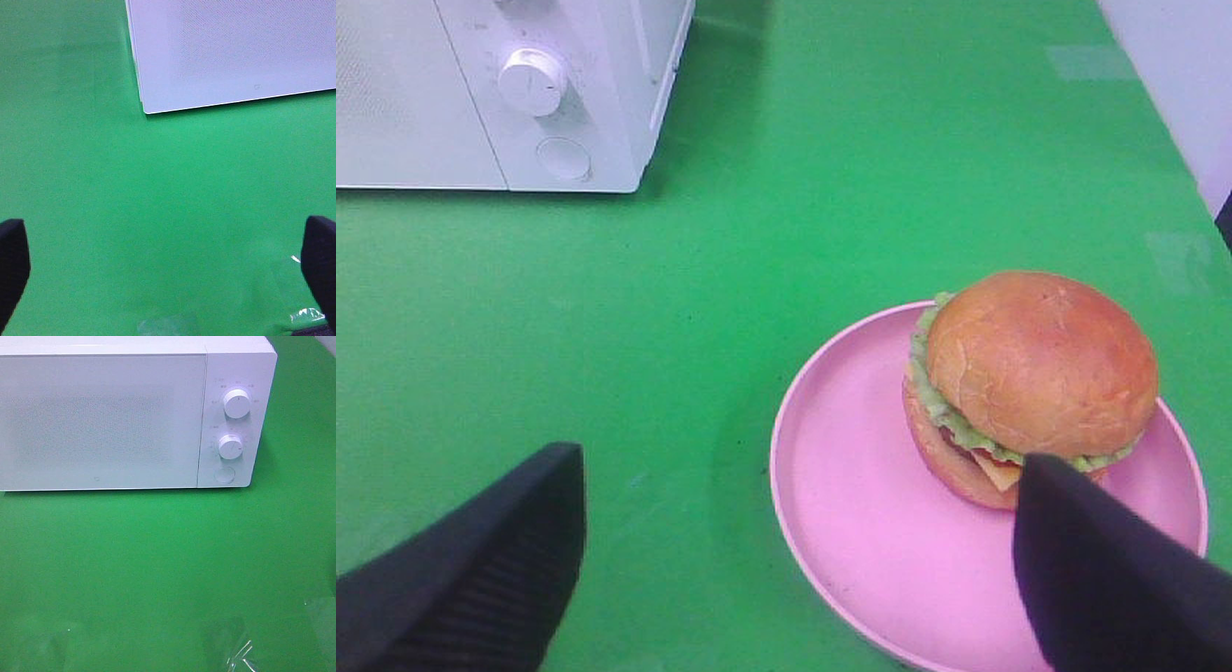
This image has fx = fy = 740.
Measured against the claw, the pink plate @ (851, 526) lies right.
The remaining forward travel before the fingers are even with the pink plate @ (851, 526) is 0.203 m.
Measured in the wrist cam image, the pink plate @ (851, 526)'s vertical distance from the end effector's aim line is 0.161 m down.
